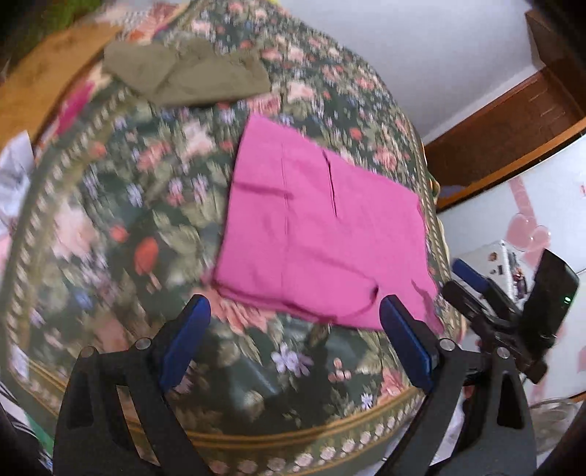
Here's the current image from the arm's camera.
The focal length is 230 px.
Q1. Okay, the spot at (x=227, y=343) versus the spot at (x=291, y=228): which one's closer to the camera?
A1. spot at (x=227, y=343)

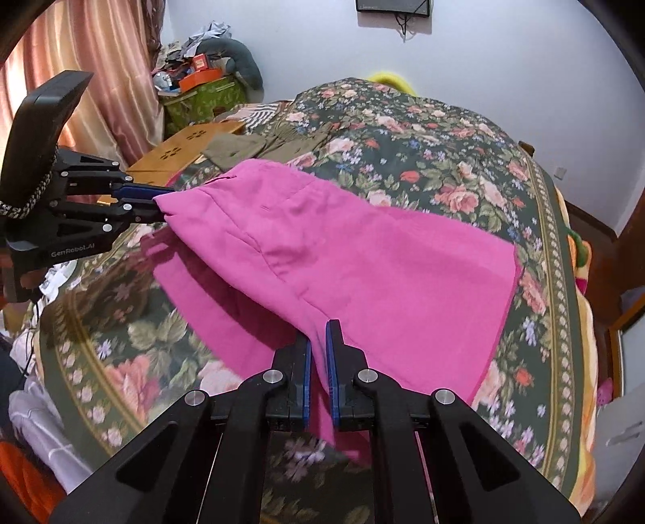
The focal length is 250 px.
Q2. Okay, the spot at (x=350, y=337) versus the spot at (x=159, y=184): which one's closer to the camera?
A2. spot at (x=350, y=337)

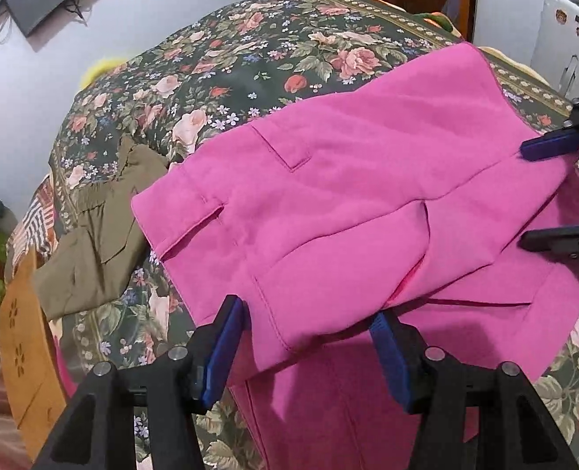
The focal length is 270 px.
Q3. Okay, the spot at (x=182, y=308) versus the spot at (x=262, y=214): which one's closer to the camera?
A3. spot at (x=262, y=214)

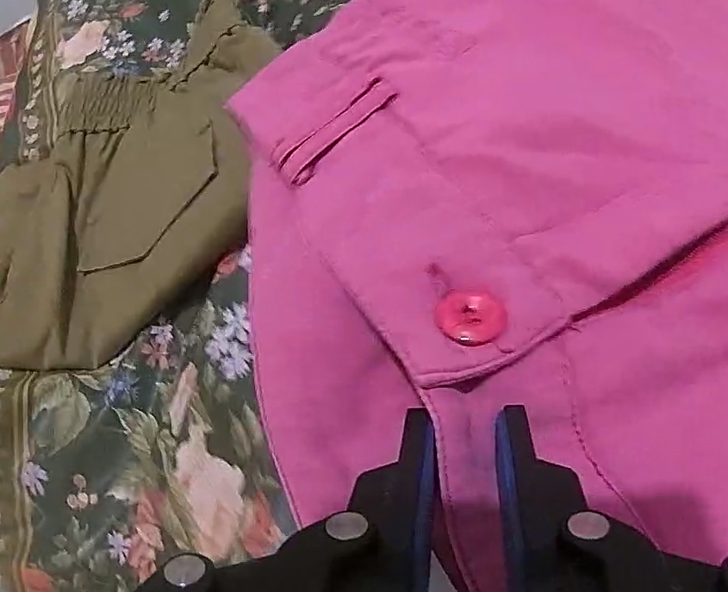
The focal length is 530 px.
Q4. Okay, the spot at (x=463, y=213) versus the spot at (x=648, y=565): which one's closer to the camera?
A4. spot at (x=648, y=565)

